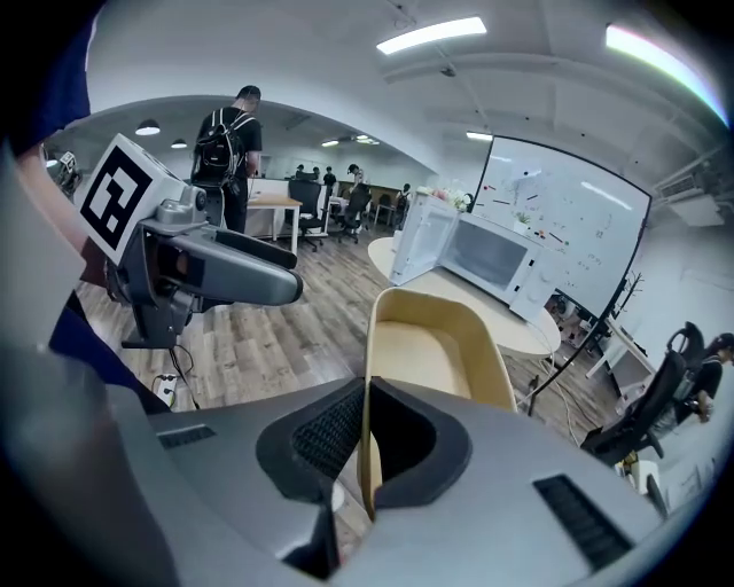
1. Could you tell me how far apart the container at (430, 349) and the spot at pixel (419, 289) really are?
14.6 in
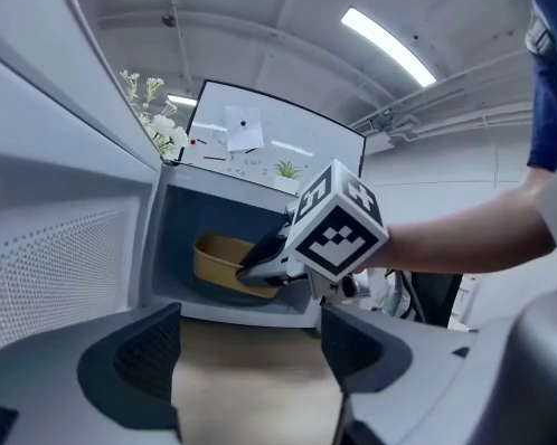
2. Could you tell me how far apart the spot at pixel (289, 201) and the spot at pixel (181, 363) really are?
11.0 in
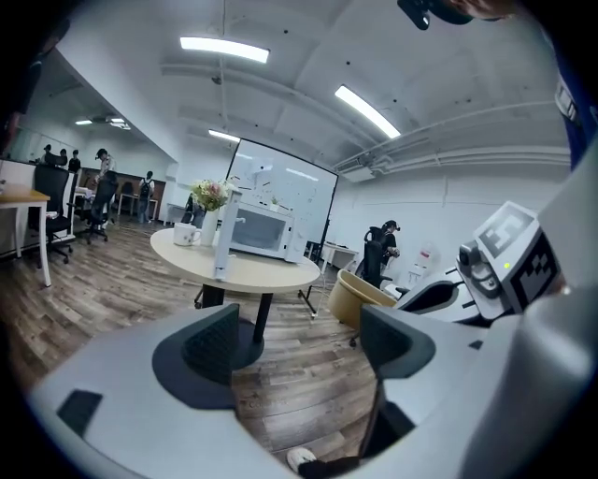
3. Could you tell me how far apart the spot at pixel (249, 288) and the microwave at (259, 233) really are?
14.9 in
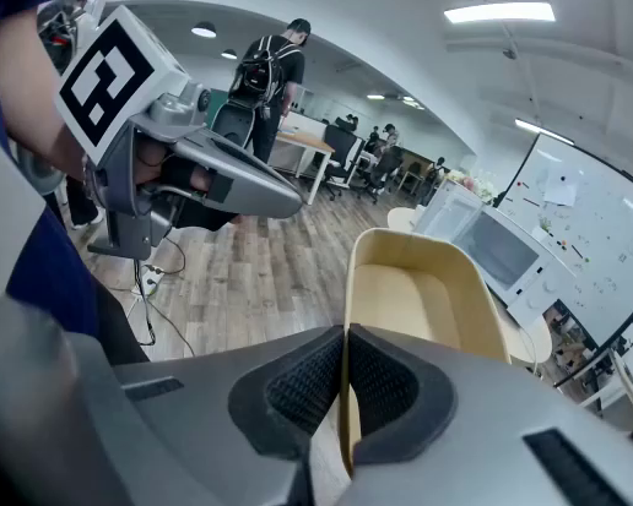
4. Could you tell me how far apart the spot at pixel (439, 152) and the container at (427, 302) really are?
213.9 in
